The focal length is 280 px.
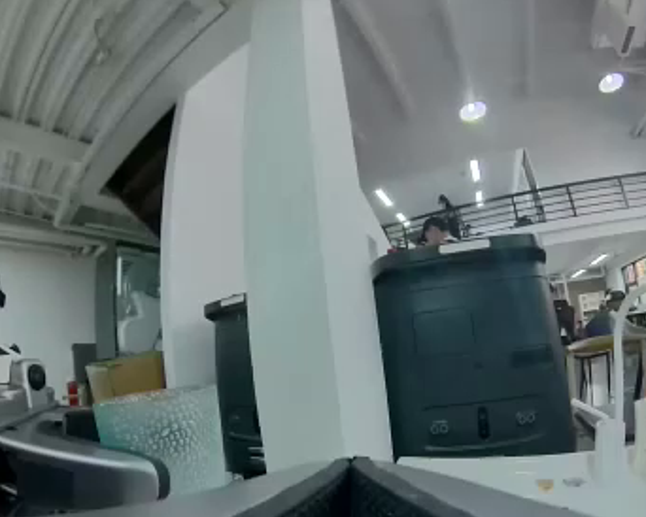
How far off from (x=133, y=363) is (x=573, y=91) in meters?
7.46

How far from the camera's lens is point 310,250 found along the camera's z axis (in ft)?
1.80

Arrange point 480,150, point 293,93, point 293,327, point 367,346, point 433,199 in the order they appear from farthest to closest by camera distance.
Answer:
point 433,199, point 480,150, point 293,93, point 367,346, point 293,327

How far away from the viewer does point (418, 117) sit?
17.780 feet

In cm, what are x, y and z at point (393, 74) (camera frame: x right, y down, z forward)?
(114.0, -325.4, 463.8)

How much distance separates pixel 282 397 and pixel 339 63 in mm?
1045

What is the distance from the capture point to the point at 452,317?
2.189 feet

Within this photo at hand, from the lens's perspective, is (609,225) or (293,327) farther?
(609,225)

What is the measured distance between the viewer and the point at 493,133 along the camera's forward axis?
17.322 feet

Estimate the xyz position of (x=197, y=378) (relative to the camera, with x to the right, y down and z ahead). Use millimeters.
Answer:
(-588, 525, 1187)

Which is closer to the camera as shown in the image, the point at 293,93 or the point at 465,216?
the point at 293,93

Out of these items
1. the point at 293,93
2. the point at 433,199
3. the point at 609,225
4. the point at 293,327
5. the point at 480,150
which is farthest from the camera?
the point at 433,199

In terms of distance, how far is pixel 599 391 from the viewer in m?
2.07

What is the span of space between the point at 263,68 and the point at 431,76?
517.1cm

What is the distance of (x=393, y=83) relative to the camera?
188.58 inches

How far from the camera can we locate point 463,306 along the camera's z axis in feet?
2.19

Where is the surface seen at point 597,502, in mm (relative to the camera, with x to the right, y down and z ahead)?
(439, 371, 222)

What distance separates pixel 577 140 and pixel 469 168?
7.770 feet

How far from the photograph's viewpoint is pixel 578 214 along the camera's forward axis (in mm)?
4474

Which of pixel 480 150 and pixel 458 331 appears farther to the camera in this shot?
pixel 480 150

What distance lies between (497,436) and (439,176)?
6.39 m

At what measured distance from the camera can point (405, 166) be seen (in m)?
6.30

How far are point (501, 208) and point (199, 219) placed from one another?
6298mm
